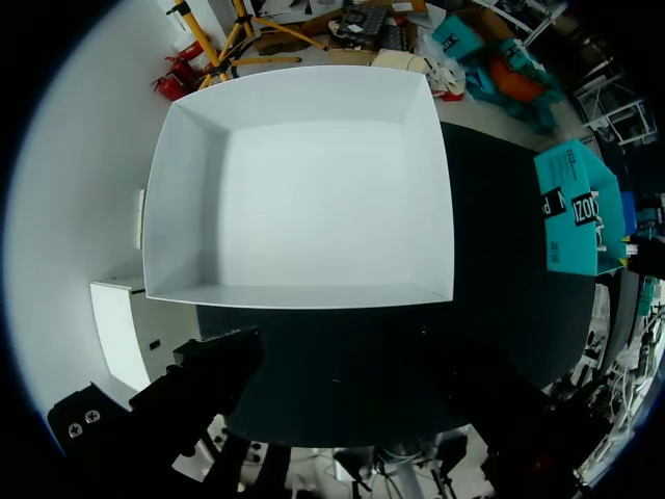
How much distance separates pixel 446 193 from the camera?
0.209 m

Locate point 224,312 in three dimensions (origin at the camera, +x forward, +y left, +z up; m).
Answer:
(0.344, 0.201, -0.101)

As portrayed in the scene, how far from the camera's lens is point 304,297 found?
0.257m

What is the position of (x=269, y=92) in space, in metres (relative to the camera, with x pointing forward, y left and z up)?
(0.246, 0.101, 0.240)

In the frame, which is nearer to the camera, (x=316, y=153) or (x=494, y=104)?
(x=316, y=153)

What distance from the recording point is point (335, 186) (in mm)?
342

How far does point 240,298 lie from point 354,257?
0.600 feet

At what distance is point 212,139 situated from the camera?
33.6 cm

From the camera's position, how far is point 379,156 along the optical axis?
0.341 meters

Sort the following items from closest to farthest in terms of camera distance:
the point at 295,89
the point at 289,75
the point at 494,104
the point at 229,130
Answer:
the point at 289,75
the point at 295,89
the point at 229,130
the point at 494,104

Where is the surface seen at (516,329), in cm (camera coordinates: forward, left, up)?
(34.9, -39.9, -16.5)

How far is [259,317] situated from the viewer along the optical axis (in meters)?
0.344

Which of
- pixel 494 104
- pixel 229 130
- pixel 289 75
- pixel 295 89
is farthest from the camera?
pixel 494 104

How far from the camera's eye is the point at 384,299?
0.240 m

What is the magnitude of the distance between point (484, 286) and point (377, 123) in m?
0.361

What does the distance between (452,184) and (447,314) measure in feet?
0.765

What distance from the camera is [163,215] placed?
24.2 centimetres

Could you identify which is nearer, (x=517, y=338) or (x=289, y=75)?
(x=289, y=75)

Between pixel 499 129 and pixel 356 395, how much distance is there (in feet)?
2.275

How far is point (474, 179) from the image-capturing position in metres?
0.345

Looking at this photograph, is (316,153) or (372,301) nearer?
(372,301)

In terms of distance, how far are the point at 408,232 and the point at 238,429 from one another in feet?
1.838

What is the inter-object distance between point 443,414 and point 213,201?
0.639 metres
